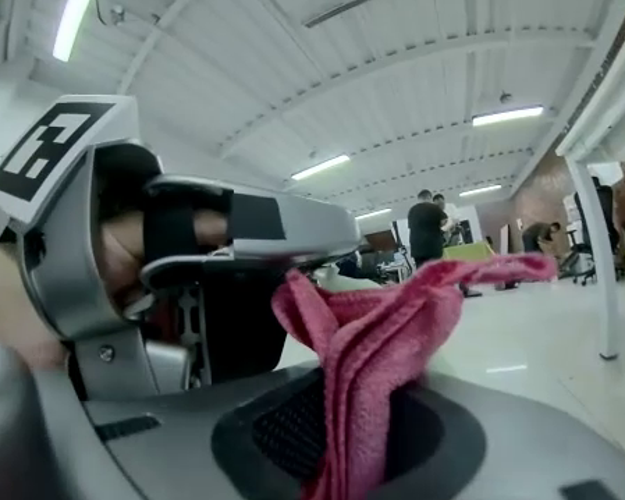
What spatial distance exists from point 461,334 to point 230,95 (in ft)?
11.513

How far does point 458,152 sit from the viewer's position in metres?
3.513

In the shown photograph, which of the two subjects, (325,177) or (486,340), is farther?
(325,177)

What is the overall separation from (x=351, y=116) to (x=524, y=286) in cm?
368.6

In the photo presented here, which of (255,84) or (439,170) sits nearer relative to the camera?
(255,84)

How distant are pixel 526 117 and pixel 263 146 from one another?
15.396 feet

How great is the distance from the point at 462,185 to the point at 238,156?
5.637m

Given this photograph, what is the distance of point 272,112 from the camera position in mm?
2742

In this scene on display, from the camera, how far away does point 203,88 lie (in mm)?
2214

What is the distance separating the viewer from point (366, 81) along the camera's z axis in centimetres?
209.3

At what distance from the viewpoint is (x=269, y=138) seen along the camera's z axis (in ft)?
10.861

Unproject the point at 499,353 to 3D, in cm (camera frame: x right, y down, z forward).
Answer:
(78.4, 45.0, 62.9)

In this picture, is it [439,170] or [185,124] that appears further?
[439,170]

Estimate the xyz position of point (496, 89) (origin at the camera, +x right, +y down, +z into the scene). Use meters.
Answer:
(2.508, -2.387, 1.892)

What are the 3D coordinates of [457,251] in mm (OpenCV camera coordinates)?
(1865, 8, 2331)

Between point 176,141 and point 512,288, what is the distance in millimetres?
5441

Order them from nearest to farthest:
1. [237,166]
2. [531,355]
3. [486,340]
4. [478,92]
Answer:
[531,355] → [486,340] → [478,92] → [237,166]

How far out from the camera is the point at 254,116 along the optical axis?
282.3 cm

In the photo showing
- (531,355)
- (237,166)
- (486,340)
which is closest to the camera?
(531,355)

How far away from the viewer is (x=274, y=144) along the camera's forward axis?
3.465 meters

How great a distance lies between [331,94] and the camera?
2295 mm

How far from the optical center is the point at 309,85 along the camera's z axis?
2.346 metres

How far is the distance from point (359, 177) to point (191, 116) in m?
3.544
